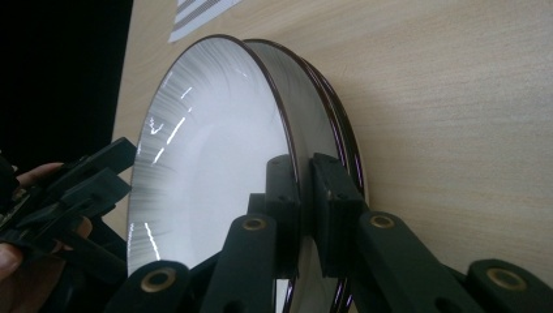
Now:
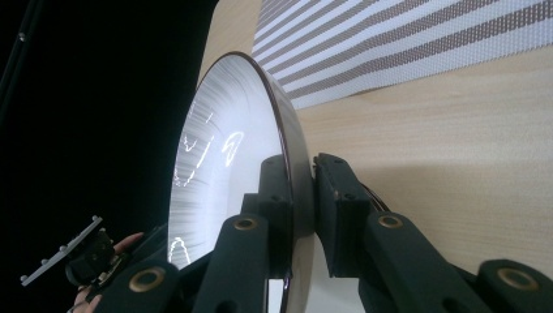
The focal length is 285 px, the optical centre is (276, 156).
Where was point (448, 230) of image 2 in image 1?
[397, 103]
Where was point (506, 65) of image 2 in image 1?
out of view
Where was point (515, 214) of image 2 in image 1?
[480, 62]
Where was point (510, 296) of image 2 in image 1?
on the gripper
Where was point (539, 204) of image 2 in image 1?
[511, 40]
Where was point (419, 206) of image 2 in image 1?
[364, 83]
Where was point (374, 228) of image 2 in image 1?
on the gripper
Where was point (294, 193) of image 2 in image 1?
on the gripper
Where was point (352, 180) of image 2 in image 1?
on the gripper
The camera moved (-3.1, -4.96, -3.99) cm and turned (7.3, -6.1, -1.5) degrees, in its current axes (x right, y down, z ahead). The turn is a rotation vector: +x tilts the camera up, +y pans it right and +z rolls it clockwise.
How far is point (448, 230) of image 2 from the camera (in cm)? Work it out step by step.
Same point in image 1: (397, 103)
Lens distortion: small
With the camera's turn undone = (397, 103) rotated by (-7.3, 6.1, 1.5) degrees = (433, 142)
Shift in y = 142 - 230 = -88 px
Pixels from centre = 142 - 156 = -14 px
Depth = (focal length · move down - pixels from centre · move ahead) / shift = (285 · (-4.96) - (-14) · (-3.99)) / (-88) = (-1413.6 - 55.86) / (-88) = -1469.46 / (-88) = 16.7 cm
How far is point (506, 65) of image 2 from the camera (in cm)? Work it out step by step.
Same point in image 1: out of view, so can't triangulate
Depth by eye ≈ 15.9 cm
